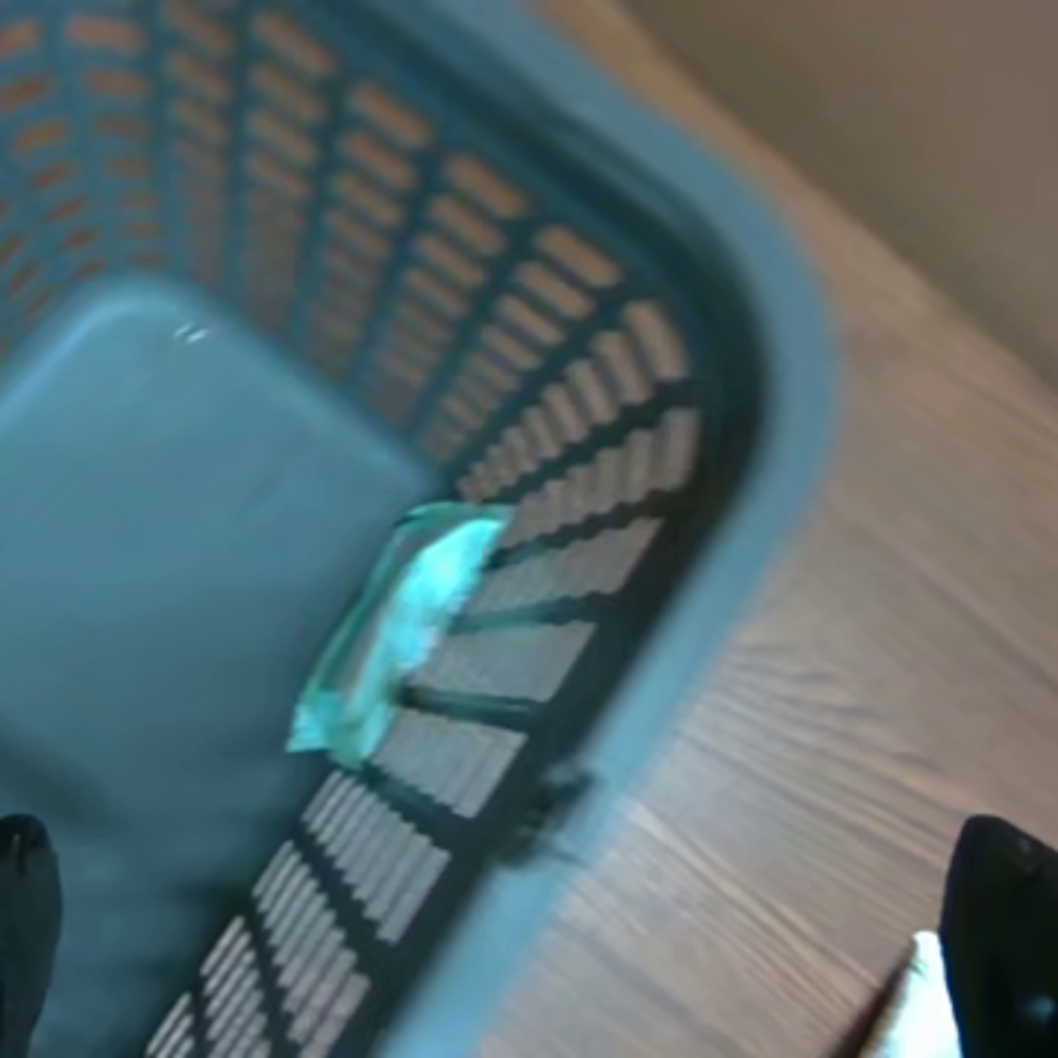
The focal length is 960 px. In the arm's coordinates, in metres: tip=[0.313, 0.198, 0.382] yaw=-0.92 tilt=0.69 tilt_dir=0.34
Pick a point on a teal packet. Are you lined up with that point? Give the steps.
Teal packet: at (398, 630)
Where the gripper would land if it went straight down: (290, 750)
Offset right in the picture ≈ 0.039 m
Offset up in the picture ≈ 0.051 m
Picture right, in the arm's axes = (cos(yaw), sin(yaw)) = (cos(-0.92), sin(-0.92)) = (0.606, -0.796)
Picture up, in the arm's axes = (-sin(yaw), cos(yaw)) = (0.796, 0.606)
Move = offset right * picture right + offset up * picture up = 0.039 * (0.606, -0.796) + 0.051 * (0.796, 0.606) = (0.064, 0.000) m
Target = tip + move = (0.313, 0.198) + (0.064, 0.000) = (0.377, 0.198) m
Distance to move = sqrt(0.064^2 + 0.000^2) = 0.064 m
Lined up (within 0.02 m)? 0.064 >= 0.02, so no
